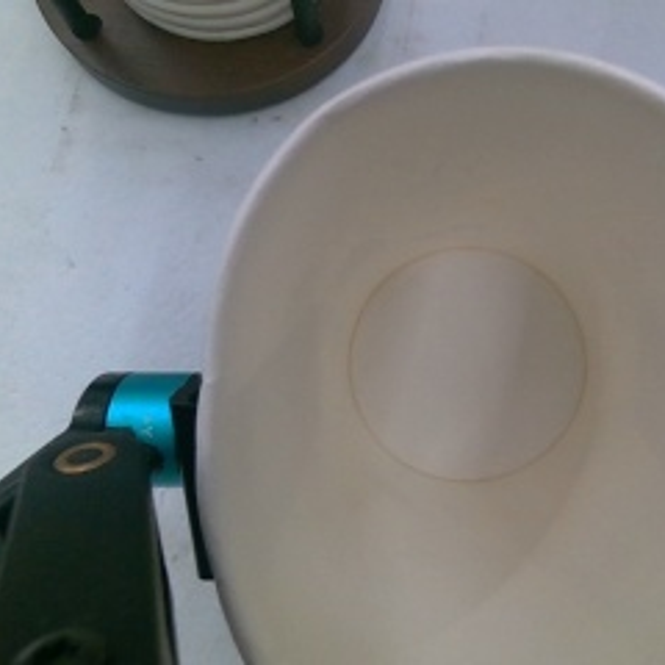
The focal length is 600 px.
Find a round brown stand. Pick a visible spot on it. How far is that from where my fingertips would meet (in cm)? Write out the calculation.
Where the fingertips would meet: at (475, 372), depth ~ 11.4 cm
Round brown stand: at (181, 76), depth ~ 17.1 cm
Forward = object depth - fingertip depth = 17.1 - 11.4 = 5.7 cm
Right of the fingertips ~ -7.9 cm
Down from the fingertips ~ -8.1 cm
Distance = sqrt(forward**2 + right**2 + down**2) = sqrt(5.7**2 + (-7.9)**2 + (-8.1)**2) = 12.7 cm
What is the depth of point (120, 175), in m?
0.178
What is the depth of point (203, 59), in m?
0.171
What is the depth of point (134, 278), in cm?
17.2
